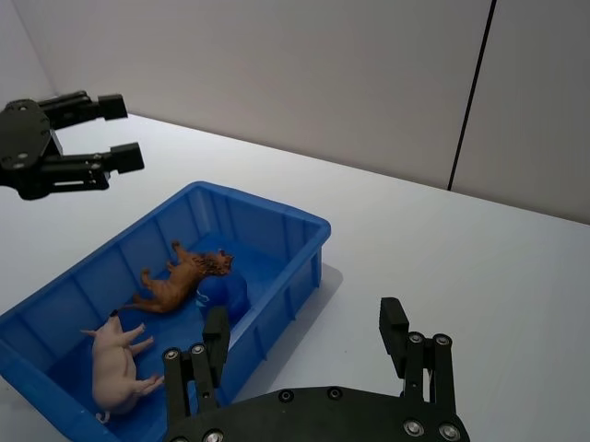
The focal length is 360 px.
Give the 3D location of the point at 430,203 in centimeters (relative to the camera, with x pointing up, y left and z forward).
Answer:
(2.3, -17.8, 47.2)

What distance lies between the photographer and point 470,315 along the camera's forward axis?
33.8 cm

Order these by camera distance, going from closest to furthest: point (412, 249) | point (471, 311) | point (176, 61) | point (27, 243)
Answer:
point (471, 311) → point (412, 249) → point (27, 243) → point (176, 61)

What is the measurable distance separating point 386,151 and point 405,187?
59mm

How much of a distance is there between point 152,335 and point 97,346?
0.051 meters

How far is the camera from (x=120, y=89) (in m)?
0.747

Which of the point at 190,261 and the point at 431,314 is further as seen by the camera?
the point at 190,261

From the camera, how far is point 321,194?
50.6cm

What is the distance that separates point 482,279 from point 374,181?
0.204 m

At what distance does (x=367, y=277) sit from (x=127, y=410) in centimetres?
24.7

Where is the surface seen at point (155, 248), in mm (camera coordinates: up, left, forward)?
(-28, 146, 383)

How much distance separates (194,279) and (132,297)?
0.070m

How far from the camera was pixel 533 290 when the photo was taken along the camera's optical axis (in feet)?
1.164

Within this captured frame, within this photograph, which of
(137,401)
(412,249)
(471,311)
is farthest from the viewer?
(412,249)

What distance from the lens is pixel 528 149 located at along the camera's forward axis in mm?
418

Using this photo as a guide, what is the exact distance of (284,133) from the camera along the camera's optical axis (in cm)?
59.7

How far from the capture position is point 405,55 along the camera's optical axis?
0.434 m

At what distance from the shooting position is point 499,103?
0.408 metres

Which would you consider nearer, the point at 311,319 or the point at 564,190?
the point at 311,319

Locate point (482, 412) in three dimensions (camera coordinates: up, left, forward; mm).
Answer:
(-144, -143, 272)

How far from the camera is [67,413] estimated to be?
220 millimetres

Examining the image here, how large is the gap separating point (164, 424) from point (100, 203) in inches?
15.93

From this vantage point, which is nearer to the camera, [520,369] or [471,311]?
[520,369]
